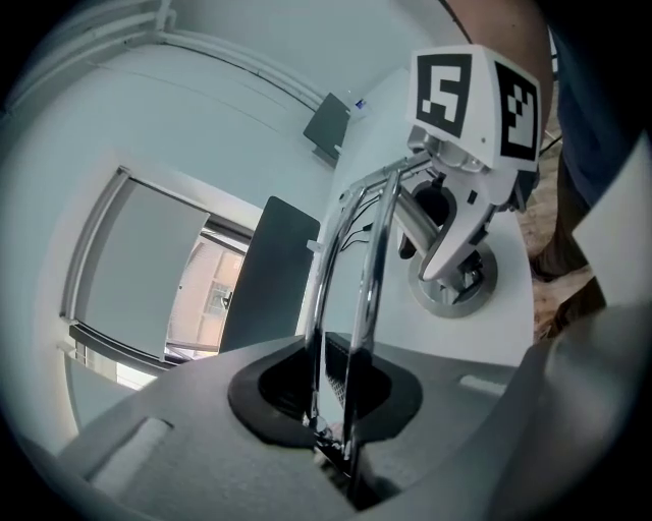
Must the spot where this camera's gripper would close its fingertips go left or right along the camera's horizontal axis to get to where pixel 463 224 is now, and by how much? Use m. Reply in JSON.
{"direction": "right", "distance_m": 0.103}

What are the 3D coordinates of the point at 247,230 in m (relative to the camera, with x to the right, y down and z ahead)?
(-0.407, -0.151, 0.751)

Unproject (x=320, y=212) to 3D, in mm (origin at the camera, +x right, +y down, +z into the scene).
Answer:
(-21, -240, 760)

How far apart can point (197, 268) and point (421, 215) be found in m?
1.076

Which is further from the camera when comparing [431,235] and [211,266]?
[211,266]

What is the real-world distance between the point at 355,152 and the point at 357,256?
61.5 cm

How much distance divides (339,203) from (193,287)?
94.0cm

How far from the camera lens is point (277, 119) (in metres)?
0.715

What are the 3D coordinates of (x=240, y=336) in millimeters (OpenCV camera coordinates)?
(-248, 230, 396)

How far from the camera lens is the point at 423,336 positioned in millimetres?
226

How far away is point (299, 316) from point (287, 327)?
5.4 centimetres

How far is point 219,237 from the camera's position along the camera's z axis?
32.46 inches

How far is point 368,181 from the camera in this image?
0.365ft

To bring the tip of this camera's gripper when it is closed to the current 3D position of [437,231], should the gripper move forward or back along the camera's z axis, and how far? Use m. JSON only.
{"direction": "forward", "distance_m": 0.021}

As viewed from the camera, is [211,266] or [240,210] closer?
[240,210]

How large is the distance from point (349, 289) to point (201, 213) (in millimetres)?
739

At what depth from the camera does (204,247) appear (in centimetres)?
81.3

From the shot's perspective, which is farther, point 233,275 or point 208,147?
point 233,275

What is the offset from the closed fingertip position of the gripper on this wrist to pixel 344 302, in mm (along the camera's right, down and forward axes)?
(48, 66, 301)

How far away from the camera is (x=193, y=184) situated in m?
0.456

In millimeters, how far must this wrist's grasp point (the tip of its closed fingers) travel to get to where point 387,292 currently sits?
245

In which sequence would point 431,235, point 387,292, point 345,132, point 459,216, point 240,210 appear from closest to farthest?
point 459,216, point 431,235, point 387,292, point 240,210, point 345,132

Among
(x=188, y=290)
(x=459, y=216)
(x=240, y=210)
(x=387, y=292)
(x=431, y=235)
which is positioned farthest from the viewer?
(x=188, y=290)

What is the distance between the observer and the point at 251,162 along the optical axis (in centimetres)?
57.7

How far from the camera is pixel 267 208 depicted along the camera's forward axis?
50.7cm

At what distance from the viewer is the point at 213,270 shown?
0.844 meters

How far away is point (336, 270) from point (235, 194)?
18.63 inches
